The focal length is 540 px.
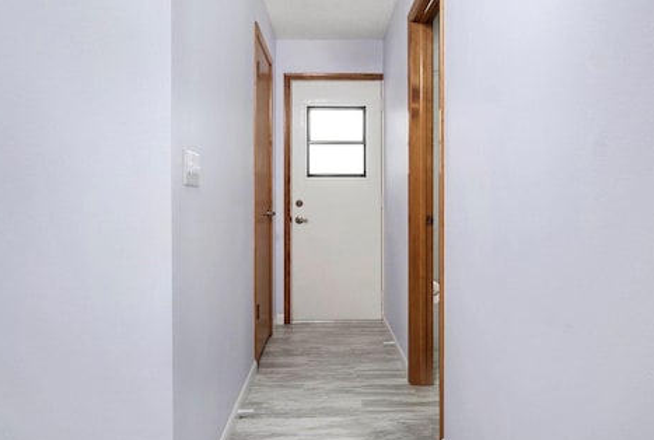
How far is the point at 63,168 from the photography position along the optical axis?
1.53 metres

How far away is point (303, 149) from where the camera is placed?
4.70 meters

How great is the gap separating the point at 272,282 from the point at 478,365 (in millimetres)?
2836

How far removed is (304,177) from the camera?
15.5ft

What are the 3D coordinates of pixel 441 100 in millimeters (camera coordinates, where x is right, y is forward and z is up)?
(475, 2213, 496)

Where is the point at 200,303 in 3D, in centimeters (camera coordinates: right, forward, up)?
(-44, 191, -29)

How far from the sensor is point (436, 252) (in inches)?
173

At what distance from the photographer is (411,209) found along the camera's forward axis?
3.04 metres

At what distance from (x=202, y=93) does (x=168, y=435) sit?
1.11 meters

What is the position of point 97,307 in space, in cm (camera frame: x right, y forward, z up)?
(-65, 155, -25)

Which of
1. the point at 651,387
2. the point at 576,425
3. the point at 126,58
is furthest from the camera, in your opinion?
the point at 126,58

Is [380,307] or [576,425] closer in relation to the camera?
[576,425]

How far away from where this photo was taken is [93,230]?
1.53 meters

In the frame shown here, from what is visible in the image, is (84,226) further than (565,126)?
Yes

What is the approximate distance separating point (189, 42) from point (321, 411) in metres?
1.88

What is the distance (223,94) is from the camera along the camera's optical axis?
92.0 inches

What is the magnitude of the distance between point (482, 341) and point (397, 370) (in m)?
1.77

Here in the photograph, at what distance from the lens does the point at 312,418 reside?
266 cm

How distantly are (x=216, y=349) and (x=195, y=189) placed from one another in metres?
0.71

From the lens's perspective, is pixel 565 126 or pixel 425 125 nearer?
pixel 565 126

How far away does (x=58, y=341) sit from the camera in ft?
5.13

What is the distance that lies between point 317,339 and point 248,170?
5.32ft

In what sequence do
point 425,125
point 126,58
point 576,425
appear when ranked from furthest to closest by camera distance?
point 425,125 → point 126,58 → point 576,425
